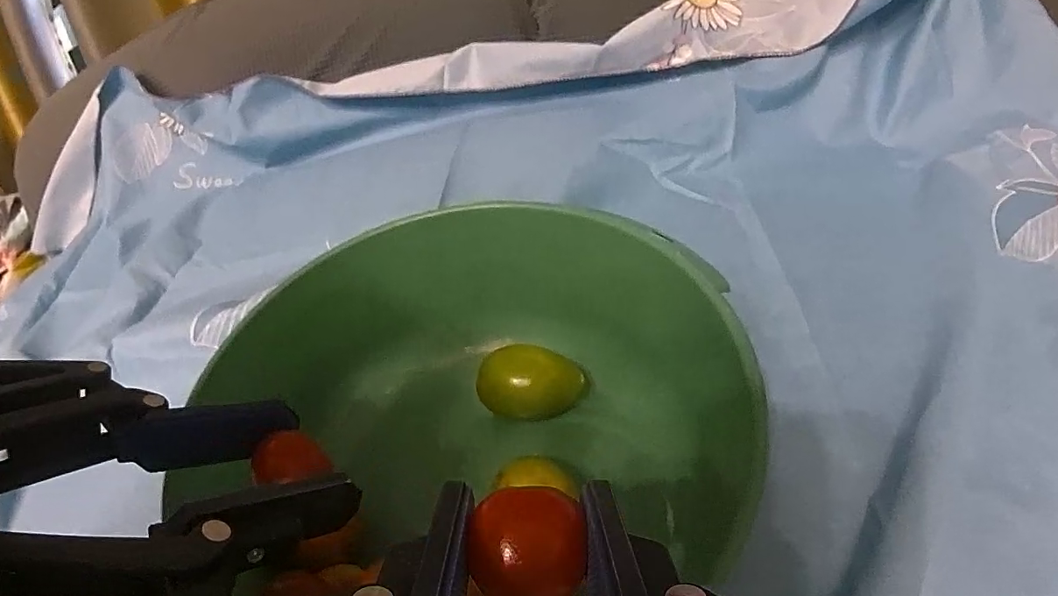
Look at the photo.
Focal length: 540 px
Between the green bowl at (668, 318) and the green fruit at (529, 382), what's the distance?
2.6 in.

I'm curious how wide the green fruit is.
1.3 in.

How do the green bowl and the green fruit compare, which is closer to the camera?
The green bowl.

I need the length of the green fruit.
2.0 in.

Who's closer to the camera, the red tomato or the blue cloth?
The red tomato.

Distance of the red tomato at (526, 550) relative to the blue cloth at (922, 371)?
9.3 in.

